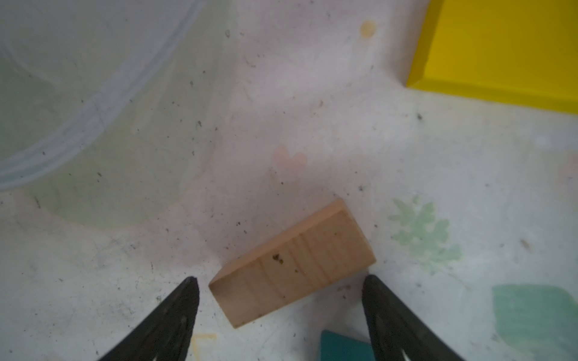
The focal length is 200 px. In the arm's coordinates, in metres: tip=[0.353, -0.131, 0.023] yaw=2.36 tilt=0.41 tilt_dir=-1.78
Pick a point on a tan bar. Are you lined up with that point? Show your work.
Tan bar: at (293, 265)
Going straight down, the gripper lands at: (280, 291)
Gap right in the image ≈ 0.006 m
Gap up in the image ≈ 0.015 m
Image right, in the arm's axes = (cos(yaw), sin(yaw)) = (cos(2.36), sin(2.36)) = (-0.710, 0.704)
Image up, in the arm's axes = (-sin(yaw), cos(yaw)) = (-0.704, -0.710)
Move = gap right × image right + gap up × image up = 0.006 × (-0.710, 0.704) + 0.015 × (-0.704, -0.710) = (-0.015, -0.006) m
Goal = tip + move = (0.353, -0.131) + (-0.015, -0.006) = (0.338, -0.137) m
Distance to move = √((-0.015)² + (-0.006)²) = 0.016 m
Lined up (within 0.02 m)? 0.016 < 0.02, so yes
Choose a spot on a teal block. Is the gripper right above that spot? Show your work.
Teal block: at (341, 347)
Going straight down, the gripper lands at: (280, 291)
Gap right in the image ≈ 0.029 m
Gap up in the image ≈ -0.028 m
Image right, in the arm's axes = (cos(yaw), sin(yaw)) = (cos(2.36), sin(2.36)) = (-0.710, 0.704)
Image up, in the arm's axes = (-sin(yaw), cos(yaw)) = (-0.704, -0.710)
Move = gap right × image right + gap up × image up = 0.029 × (-0.710, 0.704) + (-0.028) × (-0.704, -0.710) = (-0.001, 0.040) m
Goal = tip + move = (0.353, -0.131) + (-0.001, 0.040) = (0.352, -0.091) m
Distance to move = √((-0.001)² + 0.040²) = 0.040 m
Lined up (within 0.02 m)? 0.040 ≥ 0.02, so no
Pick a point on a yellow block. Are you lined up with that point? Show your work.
Yellow block: at (500, 46)
Going straight down, the gripper lands at: (280, 291)
Gap right in the image ≈ 0.072 m
Gap up in the image ≈ 0.091 m
Image right, in the arm's axes = (cos(yaw), sin(yaw)) = (cos(2.36), sin(2.36)) = (-0.710, 0.704)
Image up, in the arm's axes = (-sin(yaw), cos(yaw)) = (-0.704, -0.710)
Move = gap right × image right + gap up × image up = 0.072 × (-0.710, 0.704) + 0.091 × (-0.704, -0.710) = (-0.115, -0.014) m
Goal = tip + move = (0.353, -0.131) + (-0.115, -0.014) = (0.238, -0.145) m
Distance to move = √((-0.115)² + (-0.014)²) = 0.116 m
Lined up (within 0.02 m)? 0.116 ≥ 0.02, so no
